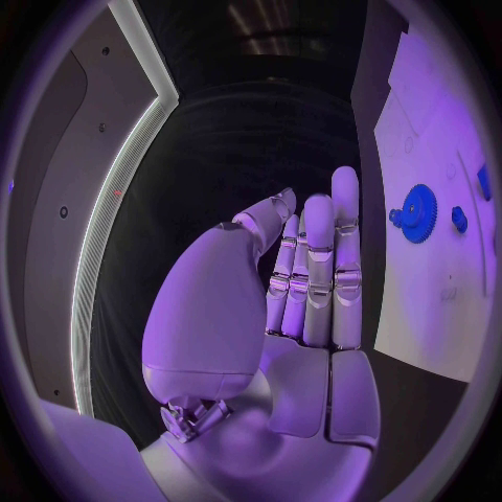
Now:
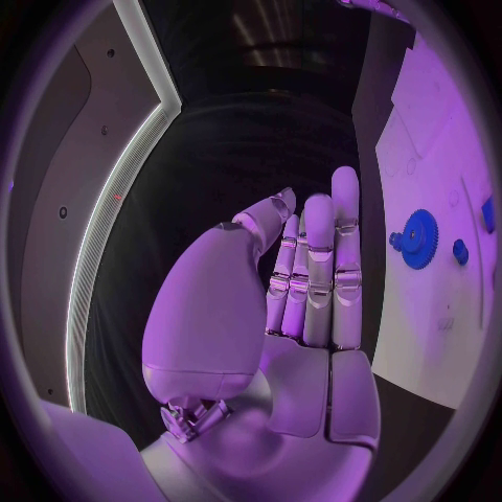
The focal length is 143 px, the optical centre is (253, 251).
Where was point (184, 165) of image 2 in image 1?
[184, 157]
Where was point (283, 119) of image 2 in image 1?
[282, 107]
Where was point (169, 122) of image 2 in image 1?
[167, 115]
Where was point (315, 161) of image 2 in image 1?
[314, 147]
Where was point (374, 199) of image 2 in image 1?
[374, 181]
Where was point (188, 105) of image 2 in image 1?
[186, 97]
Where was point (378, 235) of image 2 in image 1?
[378, 216]
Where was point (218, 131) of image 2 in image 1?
[216, 121]
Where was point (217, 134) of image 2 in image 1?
[215, 124]
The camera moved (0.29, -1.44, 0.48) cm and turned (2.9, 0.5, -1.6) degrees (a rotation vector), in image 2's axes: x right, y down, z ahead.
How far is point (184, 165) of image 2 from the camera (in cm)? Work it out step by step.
Same point in image 1: (184, 157)
Lens distortion: too large to triangulate
Depth by eye: about 80.7 cm
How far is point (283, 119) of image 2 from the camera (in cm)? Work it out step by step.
Same point in image 1: (282, 107)
Lens distortion: too large to triangulate
Depth by eye: about 74.3 cm
